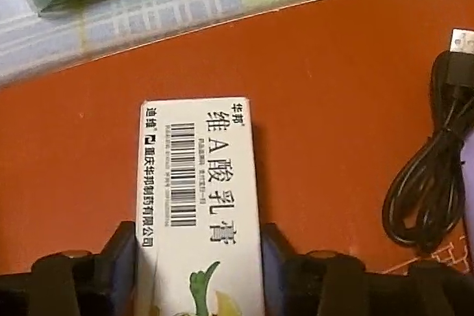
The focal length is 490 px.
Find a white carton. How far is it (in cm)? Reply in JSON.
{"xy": [200, 281], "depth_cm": 13.5}
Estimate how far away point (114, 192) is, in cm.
18.7
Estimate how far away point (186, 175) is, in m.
0.153
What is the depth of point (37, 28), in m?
0.231
